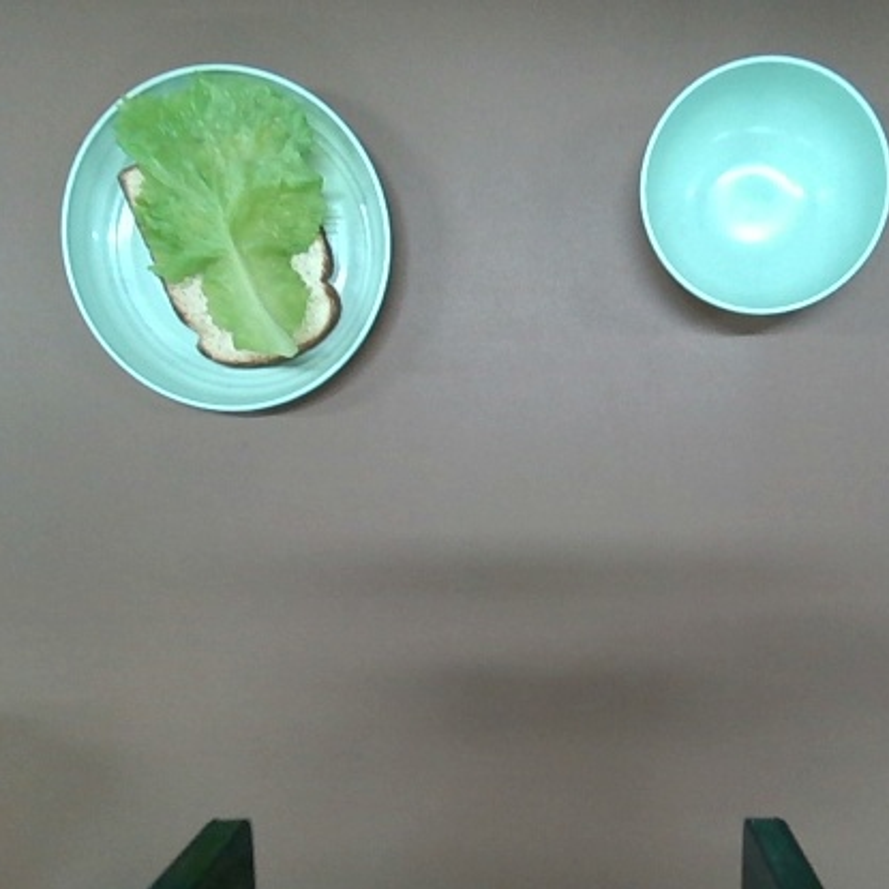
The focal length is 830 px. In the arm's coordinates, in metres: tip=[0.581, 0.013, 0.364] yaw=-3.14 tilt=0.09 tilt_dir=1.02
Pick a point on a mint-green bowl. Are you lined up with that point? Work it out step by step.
Mint-green bowl: at (767, 166)
Spot straight below the gripper: (566, 521)
Offset right in the image ≈ 0.122 m
Offset up in the image ≈ 0.212 m
Image right, in the arm's axes = (cos(yaw), sin(yaw)) = (cos(-3.14), sin(-3.14)) = (-1.000, -0.002)
Image up, in the arm's axes = (-sin(yaw), cos(yaw)) = (0.002, -1.000)
Move = offset right × image right + offset up × image up = 0.122 × (-1.000, -0.002) + 0.212 × (0.002, -1.000) = (-0.122, -0.212) m
Goal = tip + move = (0.581, 0.013) + (-0.122, -0.212) = (0.459, -0.199) m
Distance to move = √((-0.122)² + (-0.212)²) = 0.245 m
Lined up (within 0.02 m)? 0.245 ≥ 0.02, so no
